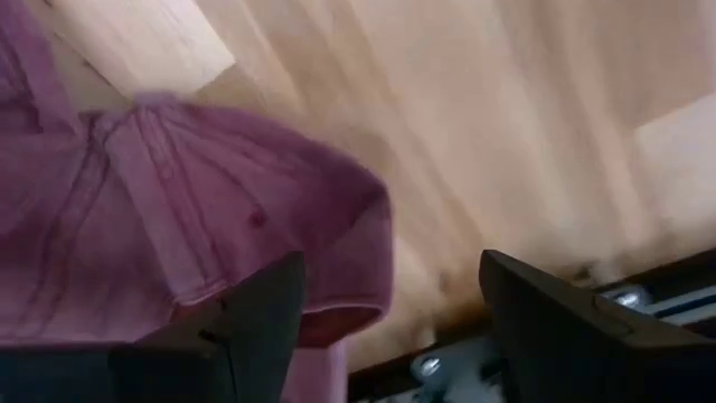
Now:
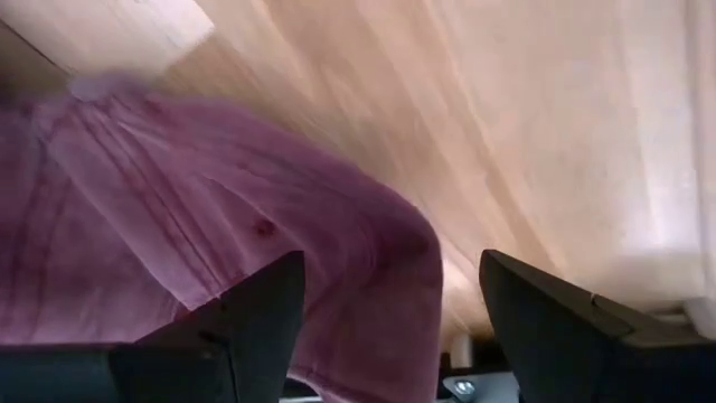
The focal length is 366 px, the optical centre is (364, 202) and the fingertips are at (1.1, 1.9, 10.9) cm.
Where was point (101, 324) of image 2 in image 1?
[106, 314]
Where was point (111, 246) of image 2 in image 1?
[131, 238]
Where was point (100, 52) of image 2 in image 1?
[150, 78]
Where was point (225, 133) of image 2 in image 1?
[237, 128]
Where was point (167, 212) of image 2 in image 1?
[185, 199]
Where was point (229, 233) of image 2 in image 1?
[229, 225]
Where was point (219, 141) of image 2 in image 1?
[232, 134]
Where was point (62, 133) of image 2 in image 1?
[119, 130]
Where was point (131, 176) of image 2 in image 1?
[161, 167]
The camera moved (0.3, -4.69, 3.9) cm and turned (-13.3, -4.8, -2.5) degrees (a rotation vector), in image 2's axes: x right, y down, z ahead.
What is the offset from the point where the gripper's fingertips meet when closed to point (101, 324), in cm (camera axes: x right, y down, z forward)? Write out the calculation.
Match in image 1: (106, 314)
Lens distortion: small
With the camera's turn undone = (106, 314) rotated by (13.3, 4.8, 2.5) degrees = (155, 213)
Shift in y = 213 − 324 = -111 px
Pixels from centre = 213 − 202 = 11 px
Depth = (focal length × move down − pixels from centre × move ahead) ÷ shift = (366 × (-4.69) − 11 × 3.9) ÷ (-111) = (-1716.54 − 42.9) ÷ (-111) = -1759.44 ÷ (-111) = 15.9 cm
Right of the camera ≈ -11.6 cm
Down from the camera ≈ 5.4 cm
From the fingertips = (right, down, depth) − fingertips = (-11.6, 5.4, 15.9) − (1.1, 1.9, 10.9) = (-12.7, 3.5, 5.0) cm
If I closed now, would that point be between the fingertips? no
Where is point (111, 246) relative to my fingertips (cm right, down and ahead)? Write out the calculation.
Match in image 1: (131, 238)
Lens distortion: small
With the camera's turn undone = (131, 238) rotated by (13.3, 4.8, 2.5) degrees = (171, 144)
Shift in y = 144 − 246 = -102 px
Pixels from centre = 144 − 202 = -58 px
Depth = (focal length × move down − pixels from centre × move ahead) ÷ shift = (366 × (-4.69) − (-58) × 3.9) ÷ (-102) = (-1716.54 − (-226.2)) ÷ (-102) = -1490.34 ÷ (-102) = 14.6 cm
Right of the camera = (x − centre x) × depth ÷ focal length = (111 − 364) × 14.6 ÷ 366 = -10.1 cm
Down from the camera = (y − centre y) × depth ÷ focal length = (246 − 202) × 14.6 ÷ 366 = 1.8 cm
From the fingertips = (right, down, depth) − fingertips = (-10.1, 1.8, 14.6) − (1.1, 1.9, 10.9) = (-11.2, -0.1, 3.7) cm
If I closed now, would that point be between the fingertips? no
